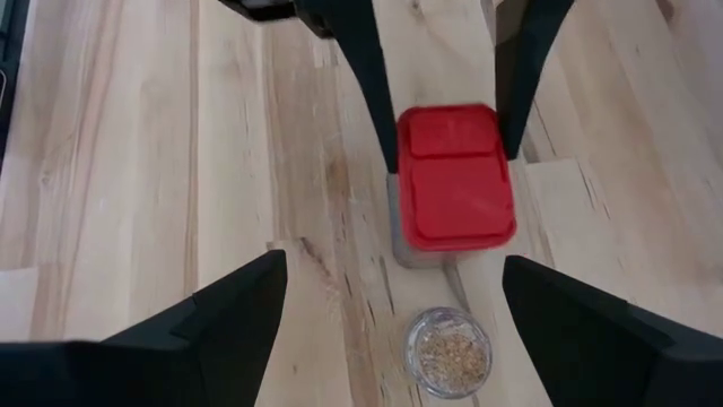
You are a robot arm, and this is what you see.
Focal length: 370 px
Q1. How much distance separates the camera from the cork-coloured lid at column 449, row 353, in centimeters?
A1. 15.8 centimeters

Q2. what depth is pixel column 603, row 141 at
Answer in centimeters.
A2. 24.8 centimeters

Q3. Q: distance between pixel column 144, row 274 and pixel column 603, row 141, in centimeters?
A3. 31.8 centimeters

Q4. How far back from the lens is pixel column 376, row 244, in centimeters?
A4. 23.4 centimeters

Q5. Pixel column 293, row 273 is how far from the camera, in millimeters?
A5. 231 millimeters

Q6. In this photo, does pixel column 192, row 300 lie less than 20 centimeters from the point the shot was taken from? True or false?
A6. true

